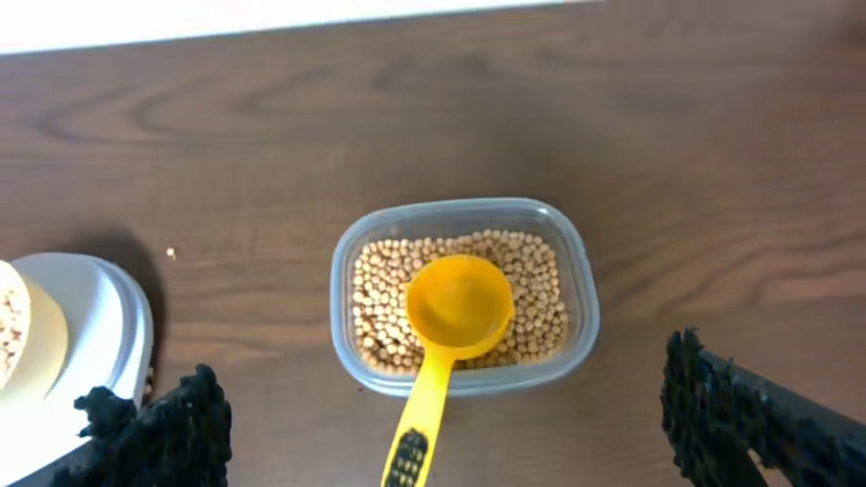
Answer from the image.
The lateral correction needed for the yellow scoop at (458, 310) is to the right.
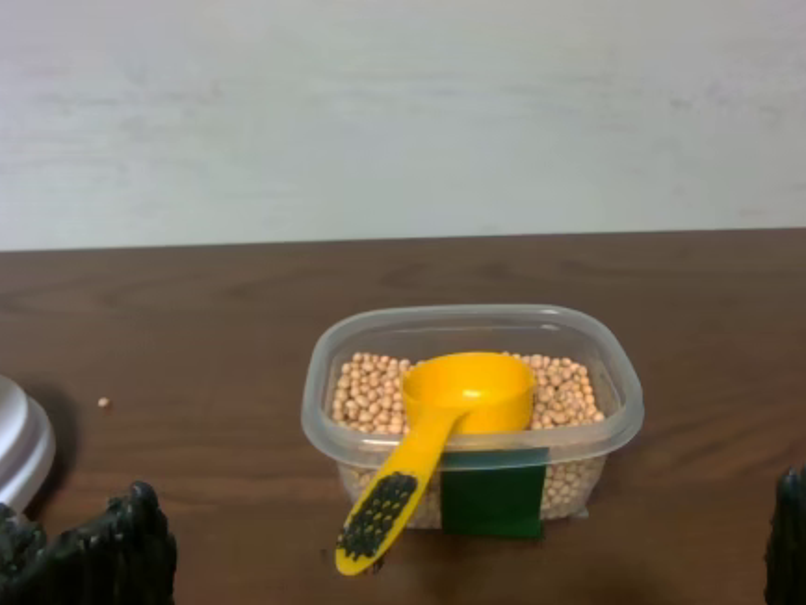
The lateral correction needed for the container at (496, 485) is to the right.
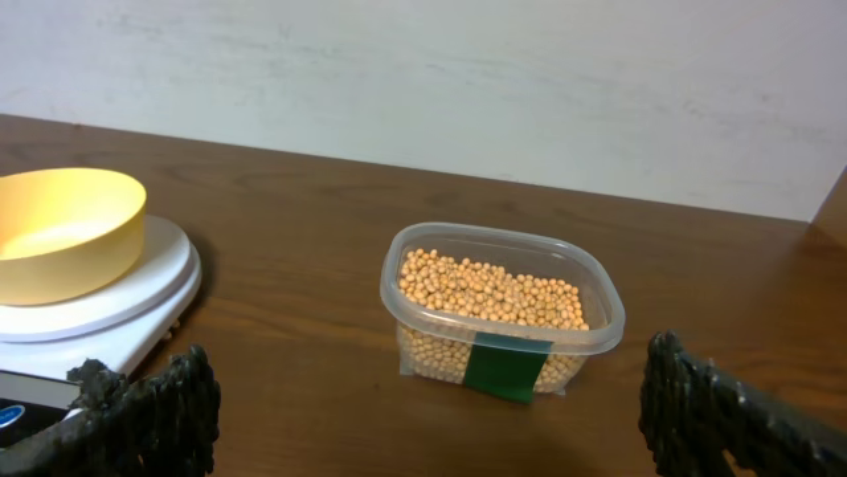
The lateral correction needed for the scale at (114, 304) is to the left.
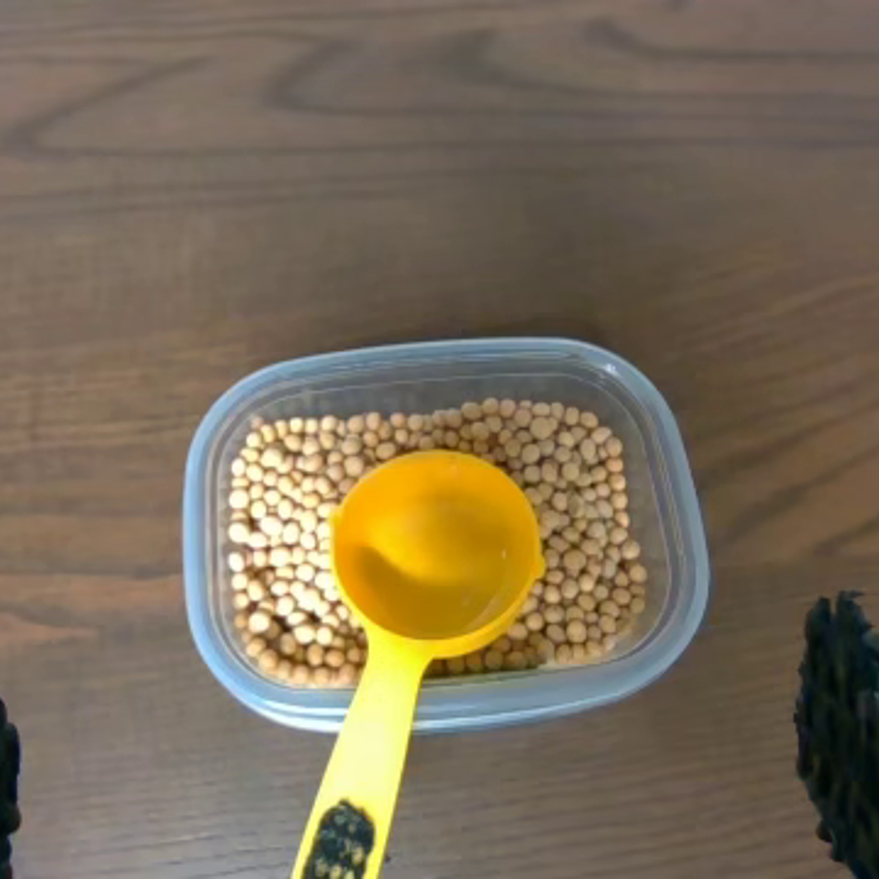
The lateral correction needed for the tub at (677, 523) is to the right.
